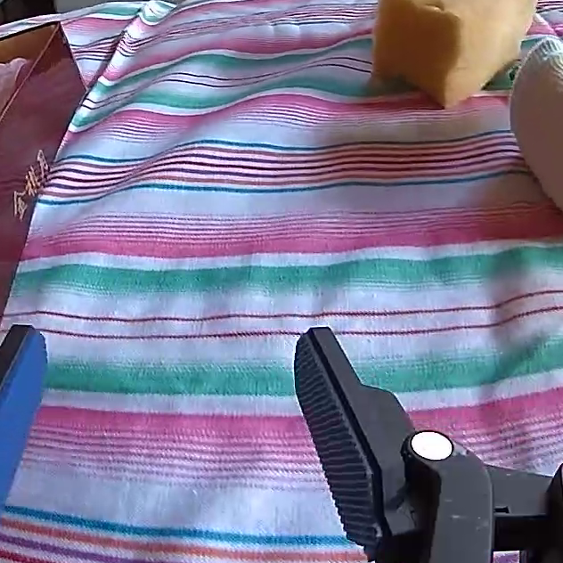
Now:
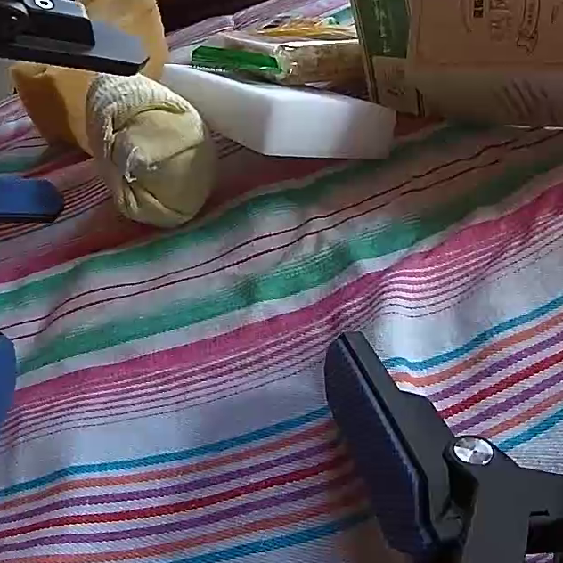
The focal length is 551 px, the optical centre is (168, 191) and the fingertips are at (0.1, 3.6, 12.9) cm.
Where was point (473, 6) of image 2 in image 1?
out of view
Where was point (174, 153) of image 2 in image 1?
out of view
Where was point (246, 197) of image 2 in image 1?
out of view
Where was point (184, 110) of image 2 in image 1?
out of view
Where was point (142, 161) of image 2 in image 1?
out of view
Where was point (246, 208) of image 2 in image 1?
out of view
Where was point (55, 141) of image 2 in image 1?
[391, 75]
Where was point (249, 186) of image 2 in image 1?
out of view
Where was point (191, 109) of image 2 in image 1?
out of view
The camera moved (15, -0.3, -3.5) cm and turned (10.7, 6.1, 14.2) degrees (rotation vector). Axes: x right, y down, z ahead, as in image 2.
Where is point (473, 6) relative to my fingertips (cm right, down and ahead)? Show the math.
Match in image 1: out of view, so can't triangulate
Depth ≈ 15.6 cm
Right of the camera ≈ 10.2 cm
Down from the camera ≈ -6.2 cm
From the fingertips = (right, down, depth) - fingertips = (10.2, -6.2, 15.6) - (0.1, 3.6, 12.9) = (10.1, -9.8, 2.7) cm
Is that point where the fingertips would close? no
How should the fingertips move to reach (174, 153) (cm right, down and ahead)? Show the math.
Match in image 1: out of view, so can't triangulate
Depth ≈ 18.7 cm
Right of the camera = (x - centre x) × depth / focal length = (174 - 168) × 18.7 / 551 = 0.2 cm
Down from the camera = (y - centre y) × depth / focal length = (153 - 191) × 18.7 / 551 = -1.3 cm
From the fingertips = (right, down, depth) - fingertips = (0.2, -1.3, 18.7) - (0.1, 3.6, 12.9) = (0.1, -4.9, 5.8) cm
Is that point where the fingertips would close? no
